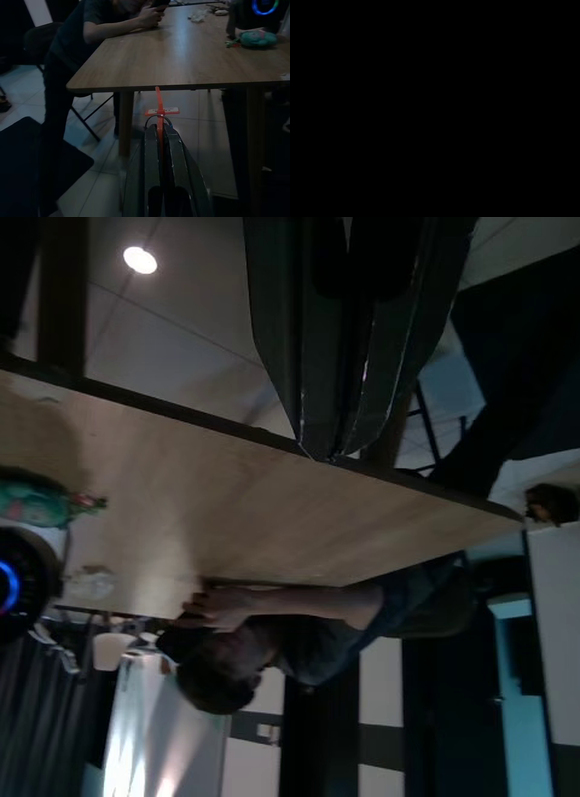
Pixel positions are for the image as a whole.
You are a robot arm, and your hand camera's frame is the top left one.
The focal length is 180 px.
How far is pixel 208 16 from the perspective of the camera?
0.966 m

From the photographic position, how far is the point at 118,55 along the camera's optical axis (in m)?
0.630

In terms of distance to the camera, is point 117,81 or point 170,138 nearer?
point 170,138

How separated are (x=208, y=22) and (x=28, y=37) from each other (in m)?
0.997

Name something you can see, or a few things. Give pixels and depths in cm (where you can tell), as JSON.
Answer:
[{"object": "keys", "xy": [161, 118]}, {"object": "orange strap", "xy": [160, 109], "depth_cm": 12.2}]

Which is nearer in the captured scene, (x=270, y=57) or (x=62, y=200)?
(x=270, y=57)

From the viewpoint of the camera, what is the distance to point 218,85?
41.9 centimetres

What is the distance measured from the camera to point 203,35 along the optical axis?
72.0 cm

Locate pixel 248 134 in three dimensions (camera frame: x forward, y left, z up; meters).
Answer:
(0.650, -0.371, -0.094)

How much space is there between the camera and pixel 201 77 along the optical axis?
446 mm

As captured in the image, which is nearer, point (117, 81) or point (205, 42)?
point (117, 81)

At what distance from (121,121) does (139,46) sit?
0.288 metres

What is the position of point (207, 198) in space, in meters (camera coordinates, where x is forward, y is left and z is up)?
(0.064, -0.022, -0.032)

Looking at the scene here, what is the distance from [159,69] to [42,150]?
0.765m

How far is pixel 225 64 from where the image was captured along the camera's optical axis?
49.5cm

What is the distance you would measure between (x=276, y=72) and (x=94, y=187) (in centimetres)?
98.9

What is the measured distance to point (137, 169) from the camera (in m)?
0.075

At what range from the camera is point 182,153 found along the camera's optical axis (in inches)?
3.15
